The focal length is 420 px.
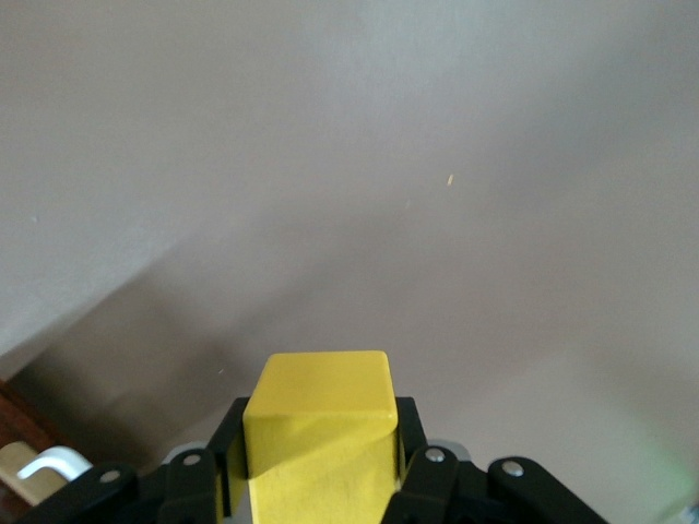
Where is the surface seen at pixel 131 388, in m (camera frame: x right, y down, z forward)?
(-0.239, 0.135, 0.455)

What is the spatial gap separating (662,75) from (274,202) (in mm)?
366

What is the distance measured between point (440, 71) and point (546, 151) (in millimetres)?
122

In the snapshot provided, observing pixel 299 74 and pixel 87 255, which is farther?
pixel 87 255

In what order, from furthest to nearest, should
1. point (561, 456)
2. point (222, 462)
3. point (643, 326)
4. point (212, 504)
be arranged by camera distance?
point (561, 456) → point (643, 326) → point (222, 462) → point (212, 504)

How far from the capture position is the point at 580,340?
44.3cm

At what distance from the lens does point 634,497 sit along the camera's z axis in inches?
19.74

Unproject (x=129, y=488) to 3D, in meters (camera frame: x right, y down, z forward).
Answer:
(-0.056, 0.056, 0.105)

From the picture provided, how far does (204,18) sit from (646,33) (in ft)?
1.243

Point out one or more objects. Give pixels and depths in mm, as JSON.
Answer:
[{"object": "handle", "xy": [68, 461], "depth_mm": 313}]

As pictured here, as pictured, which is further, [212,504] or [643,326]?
[643,326]

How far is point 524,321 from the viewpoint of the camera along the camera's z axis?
0.436 m

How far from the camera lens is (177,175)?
1.292ft

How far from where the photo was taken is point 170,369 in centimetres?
44.9

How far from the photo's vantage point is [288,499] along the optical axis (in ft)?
0.456

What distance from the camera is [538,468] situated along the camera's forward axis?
10.7 cm

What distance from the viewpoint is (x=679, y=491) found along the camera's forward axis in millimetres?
500

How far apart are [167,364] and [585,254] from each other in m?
0.444
